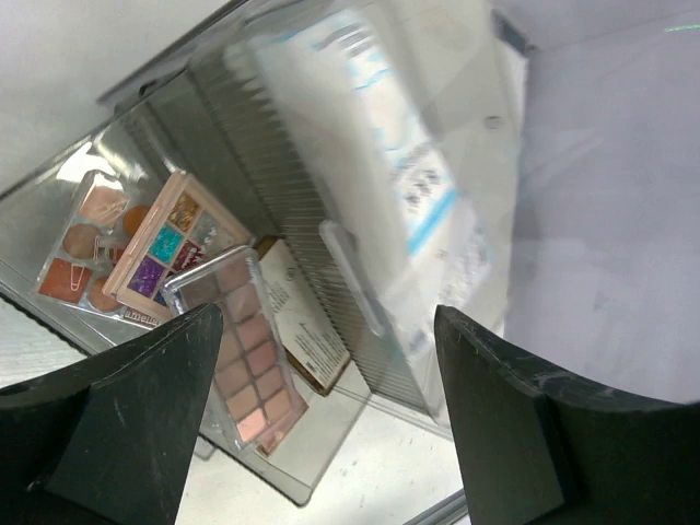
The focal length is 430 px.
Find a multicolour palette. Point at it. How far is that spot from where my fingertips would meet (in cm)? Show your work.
Where the fingertips would meet: at (326, 315), depth ≈ 14.9 cm
Multicolour palette: at (188, 229), depth ≈ 23.2 cm
Forward = object depth − fingertip depth = 23.2 − 14.9 = 8.3 cm
Right of the fingertips ≈ -7.8 cm
Down from the fingertips ≈ -3.7 cm
Distance = √(forward² + right² + down²) = √(8.3² + (-7.8)² + (-3.7)²) = 12.0 cm
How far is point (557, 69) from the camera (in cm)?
70.7
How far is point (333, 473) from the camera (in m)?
0.441
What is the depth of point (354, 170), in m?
0.204
